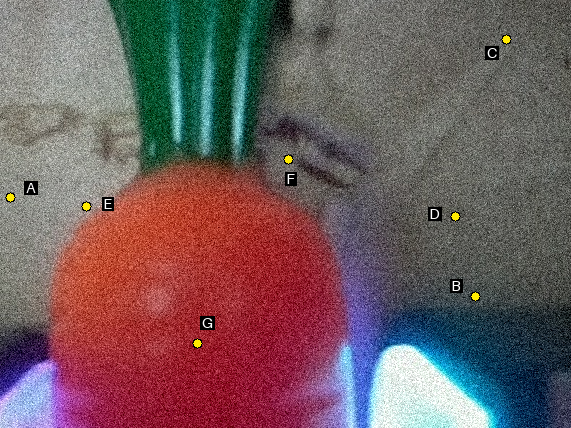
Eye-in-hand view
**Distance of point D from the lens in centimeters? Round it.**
Around 7 cm.

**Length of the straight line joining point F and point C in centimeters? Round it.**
roughly 4 cm

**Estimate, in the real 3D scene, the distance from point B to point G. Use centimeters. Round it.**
Close to 4 cm.

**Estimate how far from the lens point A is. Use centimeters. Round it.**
About 6 cm.

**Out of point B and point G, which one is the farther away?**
It's point B.

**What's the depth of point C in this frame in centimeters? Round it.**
Approximately 7 cm.

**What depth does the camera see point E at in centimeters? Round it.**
Looks like 6 cm.

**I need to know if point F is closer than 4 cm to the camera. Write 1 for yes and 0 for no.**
0

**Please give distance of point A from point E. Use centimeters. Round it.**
Around 1 cm.

